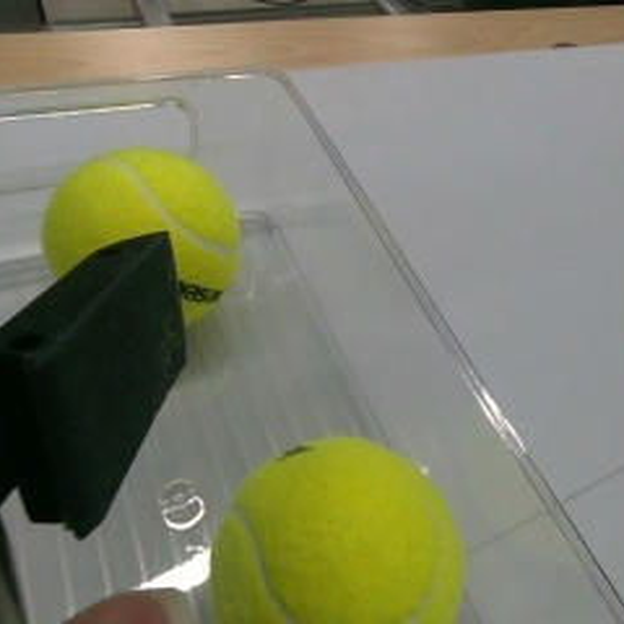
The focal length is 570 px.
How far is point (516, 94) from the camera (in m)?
0.402
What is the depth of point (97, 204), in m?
0.180
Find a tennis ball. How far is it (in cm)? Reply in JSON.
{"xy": [336, 549], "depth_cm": 12.9}
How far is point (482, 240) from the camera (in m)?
0.300
